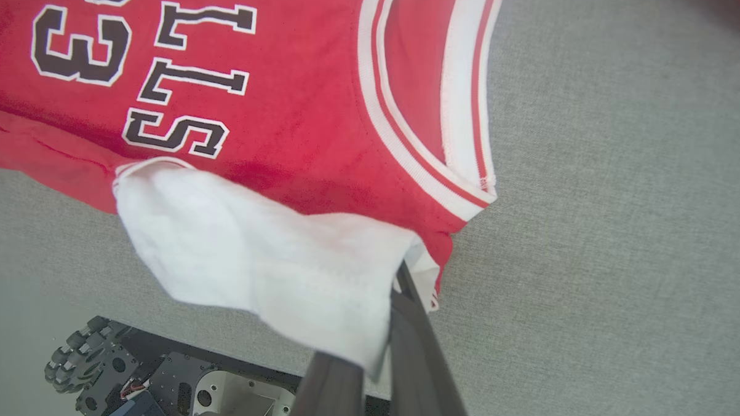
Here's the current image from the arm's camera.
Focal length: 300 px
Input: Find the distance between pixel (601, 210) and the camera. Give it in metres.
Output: 0.157 metres
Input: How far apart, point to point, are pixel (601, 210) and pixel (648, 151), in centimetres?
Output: 3.7 centimetres
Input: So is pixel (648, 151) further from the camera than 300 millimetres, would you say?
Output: No
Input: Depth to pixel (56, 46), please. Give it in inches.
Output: 7.3 inches
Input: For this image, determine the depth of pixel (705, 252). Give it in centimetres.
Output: 15.3 centimetres
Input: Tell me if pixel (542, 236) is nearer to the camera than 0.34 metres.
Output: Yes
